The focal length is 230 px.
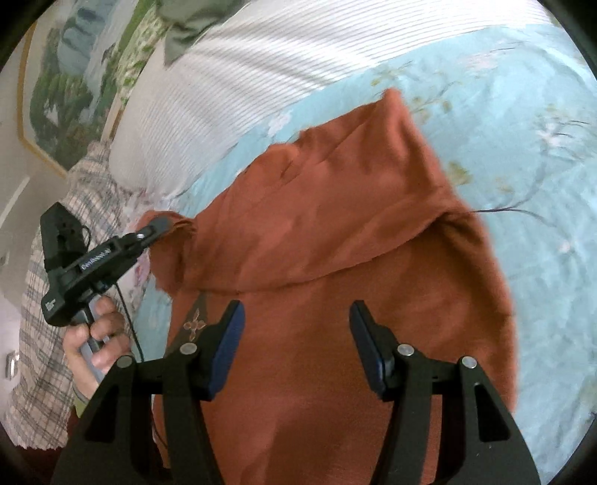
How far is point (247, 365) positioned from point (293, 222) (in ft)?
0.589

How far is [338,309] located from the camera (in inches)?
7.49

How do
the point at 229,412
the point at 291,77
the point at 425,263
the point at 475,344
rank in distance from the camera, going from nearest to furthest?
1. the point at 475,344
2. the point at 425,263
3. the point at 229,412
4. the point at 291,77

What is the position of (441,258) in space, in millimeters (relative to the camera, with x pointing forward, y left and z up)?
(138, -102, -8)

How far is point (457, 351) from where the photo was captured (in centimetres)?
10.0

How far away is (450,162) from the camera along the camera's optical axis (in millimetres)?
165

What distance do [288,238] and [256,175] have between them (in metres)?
0.173

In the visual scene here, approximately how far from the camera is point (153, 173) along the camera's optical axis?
0.616m

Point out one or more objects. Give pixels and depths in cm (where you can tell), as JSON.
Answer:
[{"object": "rust-orange sweater", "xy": [336, 239], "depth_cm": 22.8}, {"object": "light-blue flowered bed sheet", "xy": [522, 123]}, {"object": "striped pillow", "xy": [261, 63], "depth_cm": 34.5}]

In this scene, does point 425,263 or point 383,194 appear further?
point 383,194

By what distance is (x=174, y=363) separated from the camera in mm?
66

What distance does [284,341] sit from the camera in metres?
0.213

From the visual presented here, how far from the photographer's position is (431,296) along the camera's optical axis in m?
0.131

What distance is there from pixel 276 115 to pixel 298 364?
0.460m

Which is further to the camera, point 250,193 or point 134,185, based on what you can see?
point 134,185

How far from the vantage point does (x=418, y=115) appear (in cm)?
20.5

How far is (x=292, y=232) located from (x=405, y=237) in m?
0.151

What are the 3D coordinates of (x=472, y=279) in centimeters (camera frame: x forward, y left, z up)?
(11.3, -11.1, -2.0)
